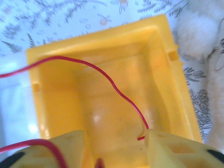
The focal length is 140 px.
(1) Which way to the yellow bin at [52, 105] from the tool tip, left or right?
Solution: left
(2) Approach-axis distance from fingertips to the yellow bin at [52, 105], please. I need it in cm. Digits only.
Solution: 3.3
